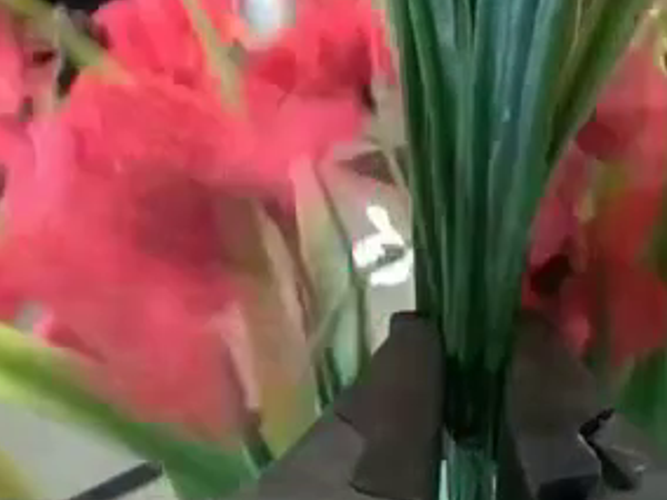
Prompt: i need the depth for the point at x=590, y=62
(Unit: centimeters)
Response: 9.0 centimetres

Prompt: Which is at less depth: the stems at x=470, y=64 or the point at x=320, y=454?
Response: the point at x=320, y=454

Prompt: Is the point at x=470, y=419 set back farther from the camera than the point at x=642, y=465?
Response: yes

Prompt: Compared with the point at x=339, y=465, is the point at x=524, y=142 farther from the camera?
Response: yes

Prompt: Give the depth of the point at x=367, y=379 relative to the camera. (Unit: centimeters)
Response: 8.3 centimetres

